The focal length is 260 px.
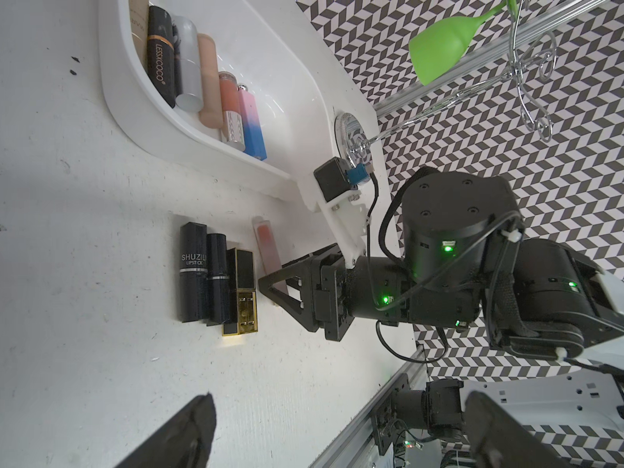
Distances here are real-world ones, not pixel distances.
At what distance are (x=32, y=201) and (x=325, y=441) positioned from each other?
36.4 cm

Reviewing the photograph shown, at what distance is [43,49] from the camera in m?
0.195

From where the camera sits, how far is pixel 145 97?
0.590ft

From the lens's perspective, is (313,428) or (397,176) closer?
(313,428)

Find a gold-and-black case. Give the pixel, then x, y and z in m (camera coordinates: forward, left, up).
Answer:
(241, 291), at (0.253, 0.066, -0.053)

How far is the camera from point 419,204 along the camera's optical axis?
16.2 centimetres

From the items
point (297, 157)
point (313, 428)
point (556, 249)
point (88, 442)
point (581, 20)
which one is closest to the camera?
point (88, 442)

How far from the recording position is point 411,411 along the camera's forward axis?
0.445 meters

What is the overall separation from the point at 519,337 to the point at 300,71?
0.356 meters

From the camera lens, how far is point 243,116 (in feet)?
1.030

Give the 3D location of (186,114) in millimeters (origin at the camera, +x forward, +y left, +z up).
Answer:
(275, 122, 110)

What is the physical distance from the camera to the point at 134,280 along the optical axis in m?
0.202

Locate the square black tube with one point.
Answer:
(193, 272)

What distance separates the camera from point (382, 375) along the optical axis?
1.658ft

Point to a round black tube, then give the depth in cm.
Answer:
(218, 279), 24.0 cm

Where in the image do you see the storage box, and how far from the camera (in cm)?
(287,60), 34.3 cm

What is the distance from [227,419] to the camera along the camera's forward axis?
0.231 metres

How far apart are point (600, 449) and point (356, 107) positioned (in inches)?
37.48

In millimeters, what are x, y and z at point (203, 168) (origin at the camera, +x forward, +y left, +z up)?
(259, 101, 57)

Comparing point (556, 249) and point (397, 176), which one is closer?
point (556, 249)

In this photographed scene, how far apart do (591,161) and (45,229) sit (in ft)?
3.081
